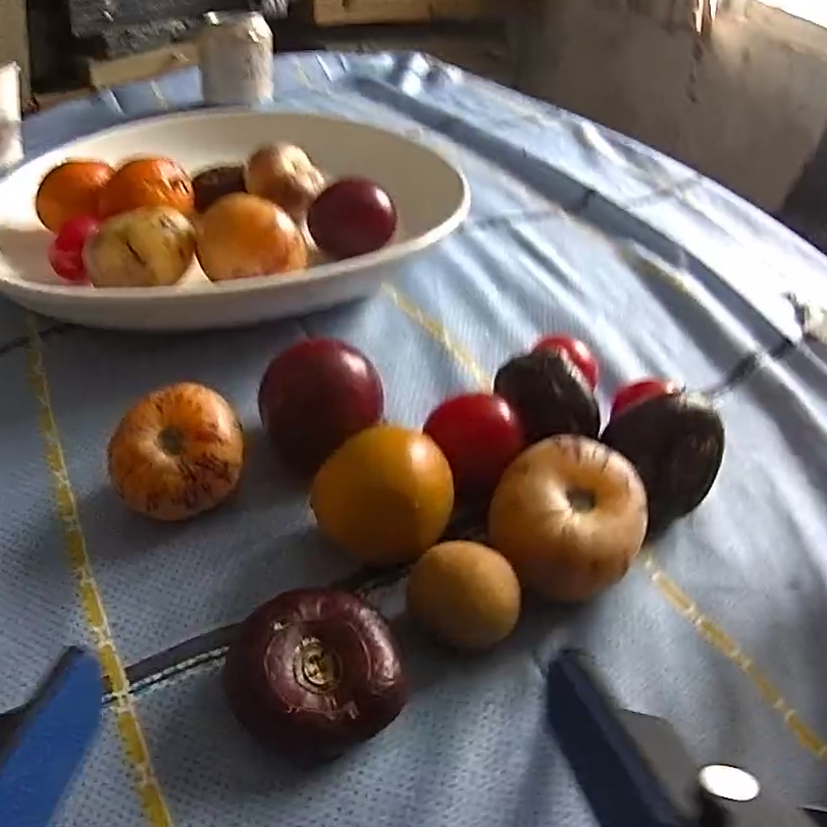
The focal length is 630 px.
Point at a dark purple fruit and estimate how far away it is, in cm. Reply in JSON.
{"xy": [310, 671], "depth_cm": 13.4}
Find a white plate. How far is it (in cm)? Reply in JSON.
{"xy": [4, 243], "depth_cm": 26.9}
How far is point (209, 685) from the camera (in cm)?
15.0
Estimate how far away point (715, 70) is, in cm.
102.0
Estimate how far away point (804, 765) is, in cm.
11.9
